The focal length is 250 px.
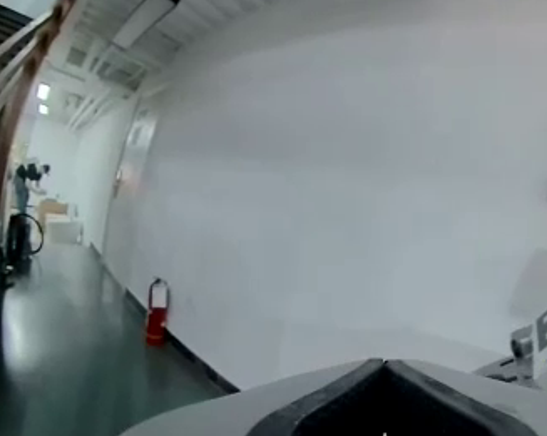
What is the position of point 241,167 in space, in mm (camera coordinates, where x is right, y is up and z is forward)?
(-179, 274, 1467)

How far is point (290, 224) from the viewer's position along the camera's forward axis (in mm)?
1160

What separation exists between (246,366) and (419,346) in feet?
2.972

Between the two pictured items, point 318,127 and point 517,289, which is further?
point 318,127

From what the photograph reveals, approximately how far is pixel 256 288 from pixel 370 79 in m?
1.103

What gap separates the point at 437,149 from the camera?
2.478ft

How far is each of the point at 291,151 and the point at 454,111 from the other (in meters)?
0.744

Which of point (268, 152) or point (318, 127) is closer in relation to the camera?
point (318, 127)

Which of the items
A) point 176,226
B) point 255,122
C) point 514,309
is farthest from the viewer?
point 176,226

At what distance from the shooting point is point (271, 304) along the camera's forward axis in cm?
117.3

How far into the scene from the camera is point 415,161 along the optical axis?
80.7 centimetres

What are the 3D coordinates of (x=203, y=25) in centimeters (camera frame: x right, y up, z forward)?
(-77.1, 174.0, 220.0)

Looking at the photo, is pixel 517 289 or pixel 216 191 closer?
pixel 517 289

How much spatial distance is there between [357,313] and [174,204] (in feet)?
5.049

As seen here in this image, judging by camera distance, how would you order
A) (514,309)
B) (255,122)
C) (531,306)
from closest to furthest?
(531,306) < (514,309) < (255,122)

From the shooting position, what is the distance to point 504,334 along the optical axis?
0.508m

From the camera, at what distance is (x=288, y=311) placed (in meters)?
1.101

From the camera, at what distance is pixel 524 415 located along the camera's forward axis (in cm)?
3.4

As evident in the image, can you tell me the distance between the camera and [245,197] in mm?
1403

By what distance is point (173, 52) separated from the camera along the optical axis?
2.737 meters

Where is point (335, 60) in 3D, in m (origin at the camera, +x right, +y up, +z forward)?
(0.253, 0.791, 1.155)

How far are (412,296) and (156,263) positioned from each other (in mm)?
1896

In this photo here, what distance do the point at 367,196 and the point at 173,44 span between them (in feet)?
9.451
